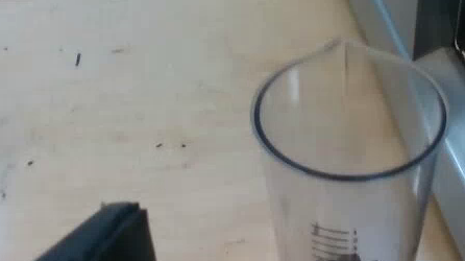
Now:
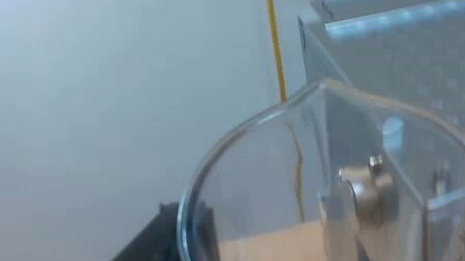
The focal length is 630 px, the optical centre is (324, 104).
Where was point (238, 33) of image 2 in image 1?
out of view
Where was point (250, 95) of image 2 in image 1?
out of view
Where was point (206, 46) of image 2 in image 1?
out of view
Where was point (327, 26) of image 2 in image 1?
out of view
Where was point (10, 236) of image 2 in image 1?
out of view
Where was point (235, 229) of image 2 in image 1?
moved
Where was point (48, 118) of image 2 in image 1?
out of view
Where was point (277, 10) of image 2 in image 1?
out of view
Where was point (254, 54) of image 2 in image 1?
out of view
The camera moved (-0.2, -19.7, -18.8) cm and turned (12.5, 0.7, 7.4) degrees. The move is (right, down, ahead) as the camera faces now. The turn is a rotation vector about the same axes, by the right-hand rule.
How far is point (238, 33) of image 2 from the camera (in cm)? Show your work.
In image 1: out of view, so can't triangulate
Depth ≈ 113.9 cm
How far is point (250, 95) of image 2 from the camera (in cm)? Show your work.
In image 1: out of view, so can't triangulate
Depth ≈ 117.3 cm
